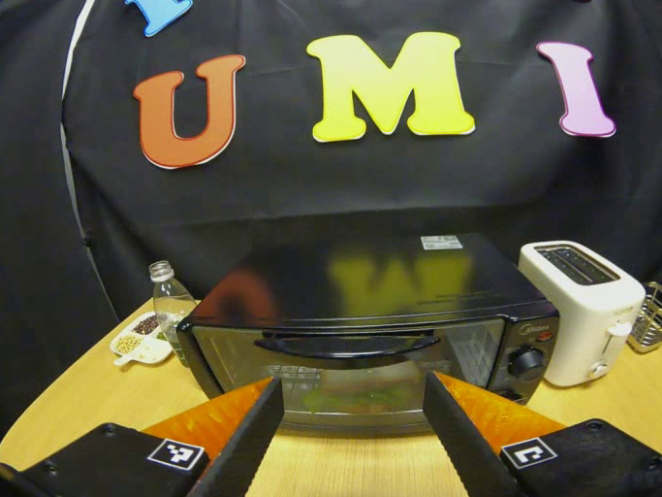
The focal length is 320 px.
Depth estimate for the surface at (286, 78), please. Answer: That's 572 mm.
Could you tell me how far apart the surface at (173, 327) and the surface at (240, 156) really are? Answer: I get 445 mm.
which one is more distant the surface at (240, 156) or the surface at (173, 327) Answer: the surface at (240, 156)
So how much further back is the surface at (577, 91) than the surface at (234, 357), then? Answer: 192 mm behind.
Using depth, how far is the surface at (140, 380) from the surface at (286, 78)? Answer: Looks like 715 mm.
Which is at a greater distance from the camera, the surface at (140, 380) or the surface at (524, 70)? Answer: Farther: the surface at (524, 70)
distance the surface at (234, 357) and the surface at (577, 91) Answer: 842 mm or so.
